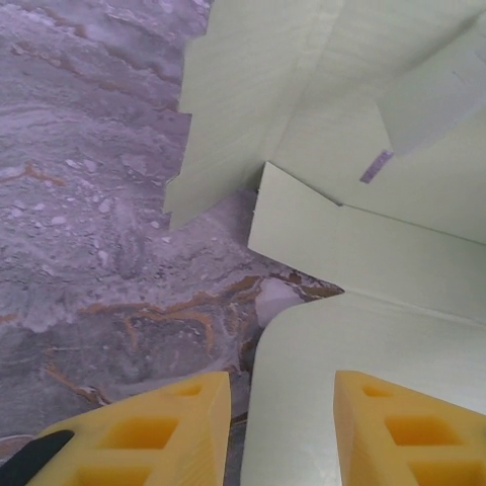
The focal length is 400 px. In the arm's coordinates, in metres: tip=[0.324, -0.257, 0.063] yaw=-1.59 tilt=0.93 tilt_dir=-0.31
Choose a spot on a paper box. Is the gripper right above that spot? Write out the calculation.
Paper box: at (418, 131)
Going straight down, the gripper lands at: (230, 402)
Error right in the image ≈ 0.033 m
Error up in the image ≈ 0.069 m
Image right, in the arm's axes = (cos(yaw), sin(yaw)) = (cos(-1.59), sin(-1.59)) = (-0.019, -1.000)
Image up, in the arm's axes = (-sin(yaw), cos(yaw)) = (1.000, -0.019)
Move = error right * image right + error up * image up = 0.033 * (-0.019, -1.000) + 0.069 * (1.000, -0.019) = (0.068, -0.034) m
Goal = tip + move = (0.324, -0.257) + (0.068, -0.034) = (0.392, -0.291) m
Length of the move = sqrt(0.068^2 + (-0.034)^2) = 0.076 m
Lined up (within 0.02 m)? 0.076 >= 0.02, so no
